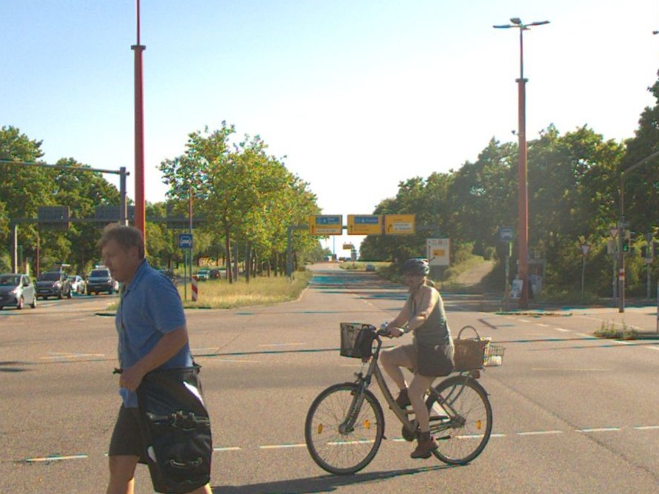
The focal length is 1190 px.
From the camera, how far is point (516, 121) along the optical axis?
55283 mm

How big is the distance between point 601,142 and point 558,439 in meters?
65.3

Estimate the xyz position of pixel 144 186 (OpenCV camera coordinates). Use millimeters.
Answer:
(-7438, -2309, 47924)

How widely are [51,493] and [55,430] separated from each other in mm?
3364

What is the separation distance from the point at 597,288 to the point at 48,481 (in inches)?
2613

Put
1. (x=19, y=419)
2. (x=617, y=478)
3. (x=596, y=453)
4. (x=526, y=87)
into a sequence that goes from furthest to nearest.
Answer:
(x=526, y=87), (x=19, y=419), (x=596, y=453), (x=617, y=478)

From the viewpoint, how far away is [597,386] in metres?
16.5

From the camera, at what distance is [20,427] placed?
39.1 feet

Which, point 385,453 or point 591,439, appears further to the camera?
point 591,439

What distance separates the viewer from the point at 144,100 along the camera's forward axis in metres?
48.0

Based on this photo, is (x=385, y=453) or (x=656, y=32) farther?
(x=656, y=32)

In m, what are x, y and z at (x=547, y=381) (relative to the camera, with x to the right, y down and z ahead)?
(3.16, 1.86, 17.18)

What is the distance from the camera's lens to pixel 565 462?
1015 cm

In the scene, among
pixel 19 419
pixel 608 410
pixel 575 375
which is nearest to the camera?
pixel 19 419

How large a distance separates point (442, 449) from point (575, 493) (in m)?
1.38

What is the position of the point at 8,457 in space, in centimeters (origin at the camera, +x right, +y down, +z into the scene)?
(-280, 175, 1033)

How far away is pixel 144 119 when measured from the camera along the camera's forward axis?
48.0m

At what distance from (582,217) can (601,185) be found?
7.56 ft

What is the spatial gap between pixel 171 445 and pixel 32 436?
19.7 ft

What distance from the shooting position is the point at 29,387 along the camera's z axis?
16003 millimetres

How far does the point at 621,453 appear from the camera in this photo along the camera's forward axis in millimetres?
10636

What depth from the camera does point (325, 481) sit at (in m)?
9.09

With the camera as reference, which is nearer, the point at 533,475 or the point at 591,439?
the point at 533,475
